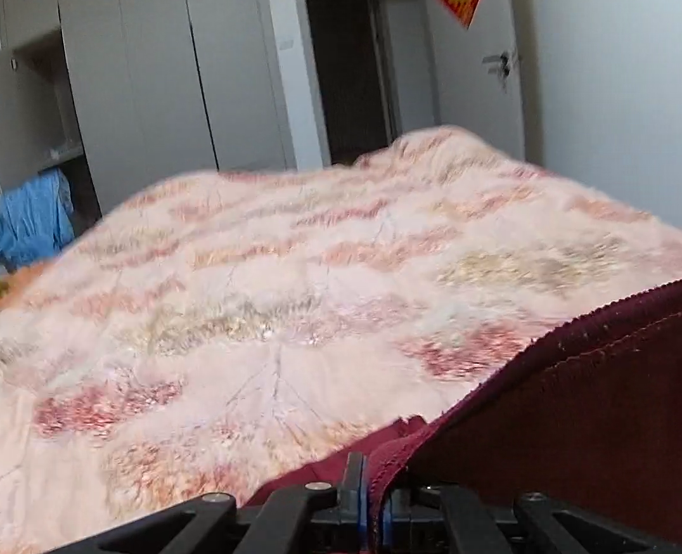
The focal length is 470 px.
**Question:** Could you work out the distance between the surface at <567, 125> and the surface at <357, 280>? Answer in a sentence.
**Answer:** The distance of the surface at <567, 125> from the surface at <357, 280> is about 2.18 m.

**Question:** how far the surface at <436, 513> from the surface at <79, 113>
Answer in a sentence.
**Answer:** The estimated distance from the surface at <79, 113> to the surface at <436, 513> is 3.19 m.

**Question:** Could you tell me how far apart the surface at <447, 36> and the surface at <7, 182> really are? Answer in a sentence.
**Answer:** Between the surface at <447, 36> and the surface at <7, 182>, the distance is 2.81 m.

